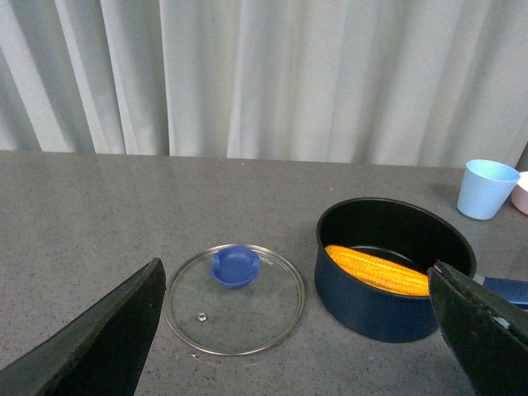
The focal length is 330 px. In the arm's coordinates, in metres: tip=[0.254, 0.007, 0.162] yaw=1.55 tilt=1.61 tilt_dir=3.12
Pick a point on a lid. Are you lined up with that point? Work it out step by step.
Lid: pixel (219, 319)
Where the gripper would land, going straight down: below the image
Error right in the image ≈ -0.052 m
Error up in the image ≈ 0.188 m
Image right, in the arm's axes = (cos(yaw), sin(yaw)) = (cos(1.55), sin(1.55)) = (0.021, 1.000)
Image up, in the arm's axes = (-sin(yaw), cos(yaw)) = (-1.000, 0.021)
Move = error right × image right + error up × image up = -0.052 × (0.021, 1.000) + 0.188 × (-1.000, 0.021) = (-0.189, -0.048) m
New position = tip + move = (0.254, 0.007) + (-0.189, -0.048) = (0.065, -0.041) m
Distance to move = √((-0.189)² + (-0.048)²) = 0.195 m
Lined up (within 0.02 m)? 0.195 ≥ 0.02, so no
